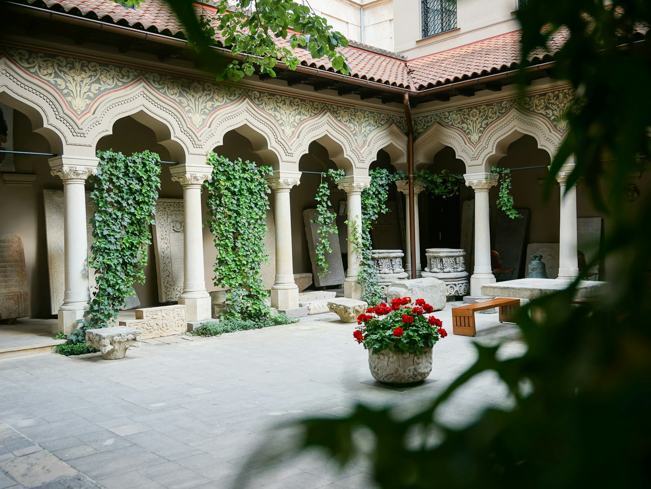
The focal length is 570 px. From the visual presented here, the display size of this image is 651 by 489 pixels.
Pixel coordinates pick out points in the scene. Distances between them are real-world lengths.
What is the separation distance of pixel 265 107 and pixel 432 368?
630 centimetres

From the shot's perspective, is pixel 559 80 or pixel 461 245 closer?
pixel 559 80

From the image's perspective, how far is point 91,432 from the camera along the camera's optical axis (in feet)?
15.8

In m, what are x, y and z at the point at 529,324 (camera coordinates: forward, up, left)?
(0.36, -0.05, -0.13)

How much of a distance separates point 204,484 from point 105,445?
1.28 meters

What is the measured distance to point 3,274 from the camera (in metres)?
10.6

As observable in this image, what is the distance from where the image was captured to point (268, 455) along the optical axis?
1.10 ft

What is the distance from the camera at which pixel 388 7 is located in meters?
25.4

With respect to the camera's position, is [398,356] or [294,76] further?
[294,76]

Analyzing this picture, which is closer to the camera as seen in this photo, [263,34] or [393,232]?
[263,34]

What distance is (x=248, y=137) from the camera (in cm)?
1121

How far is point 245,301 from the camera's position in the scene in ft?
34.5

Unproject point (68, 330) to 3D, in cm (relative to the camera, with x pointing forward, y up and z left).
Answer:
(865, -130, 390)

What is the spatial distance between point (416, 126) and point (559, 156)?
44.3ft

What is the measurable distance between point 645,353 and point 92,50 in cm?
976

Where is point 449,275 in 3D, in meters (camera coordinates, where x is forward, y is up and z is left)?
(12.74, -0.68, -2.76)

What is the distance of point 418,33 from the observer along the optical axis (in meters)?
15.2

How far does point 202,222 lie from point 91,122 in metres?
3.64

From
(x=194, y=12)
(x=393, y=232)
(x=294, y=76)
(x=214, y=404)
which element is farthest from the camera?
(x=393, y=232)

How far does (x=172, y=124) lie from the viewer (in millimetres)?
9789

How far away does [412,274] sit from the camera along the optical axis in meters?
13.5

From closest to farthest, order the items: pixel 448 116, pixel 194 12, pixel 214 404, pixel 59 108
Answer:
pixel 194 12, pixel 214 404, pixel 59 108, pixel 448 116

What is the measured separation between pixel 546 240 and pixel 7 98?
12461 millimetres
